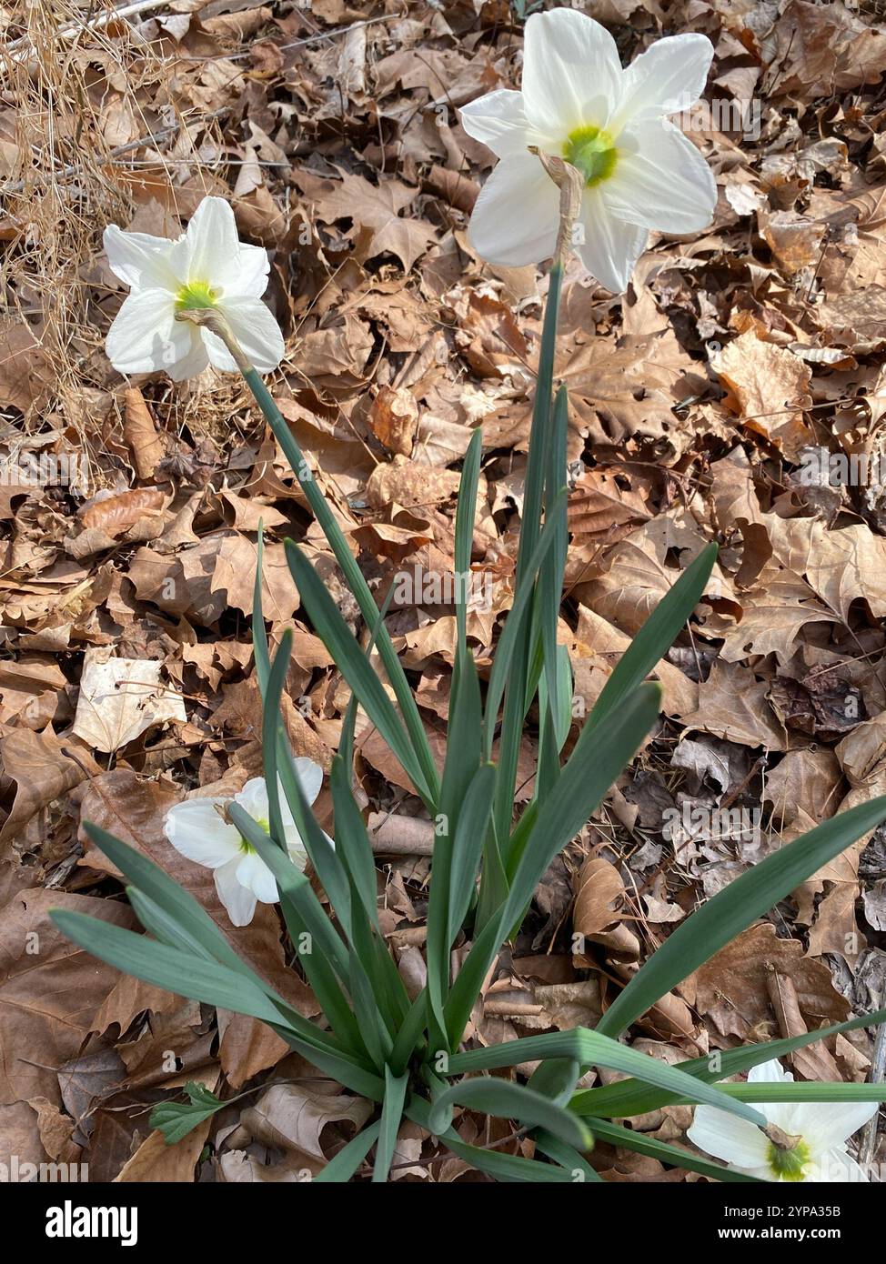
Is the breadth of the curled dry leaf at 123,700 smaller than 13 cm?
yes

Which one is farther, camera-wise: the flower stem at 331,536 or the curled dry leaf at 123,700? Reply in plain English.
For the flower stem at 331,536 versus the curled dry leaf at 123,700, the deeper object is the curled dry leaf.

